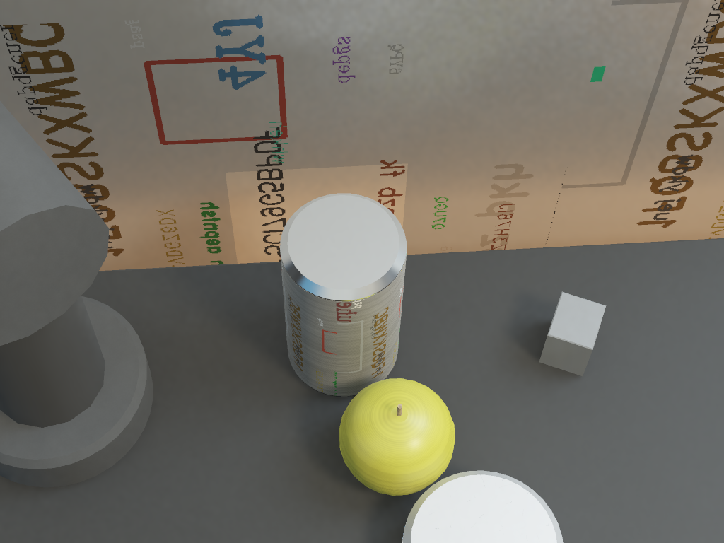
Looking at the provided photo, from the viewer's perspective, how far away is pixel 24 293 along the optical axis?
0.541 metres

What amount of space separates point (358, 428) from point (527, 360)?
133mm

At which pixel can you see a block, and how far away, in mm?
(572, 334), 713 mm

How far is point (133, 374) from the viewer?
69.5 cm

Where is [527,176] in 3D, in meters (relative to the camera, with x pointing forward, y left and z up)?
(0.791, -0.106, 0.061)

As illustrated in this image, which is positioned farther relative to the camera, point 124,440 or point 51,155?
point 51,155

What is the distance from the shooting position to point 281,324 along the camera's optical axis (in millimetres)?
753

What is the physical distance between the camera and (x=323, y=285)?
2.054ft

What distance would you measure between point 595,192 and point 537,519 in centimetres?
24.9

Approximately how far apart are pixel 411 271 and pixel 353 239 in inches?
5.46

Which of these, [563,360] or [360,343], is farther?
[563,360]

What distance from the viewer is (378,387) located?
0.675 meters

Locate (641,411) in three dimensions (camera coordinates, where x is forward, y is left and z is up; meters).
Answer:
(0.727, -0.164, -0.082)

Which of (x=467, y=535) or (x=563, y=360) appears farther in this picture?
(x=563, y=360)

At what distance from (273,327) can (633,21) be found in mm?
275

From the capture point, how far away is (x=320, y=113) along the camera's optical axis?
0.721m

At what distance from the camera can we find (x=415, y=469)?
657 mm

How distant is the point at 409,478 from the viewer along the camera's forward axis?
65.9cm
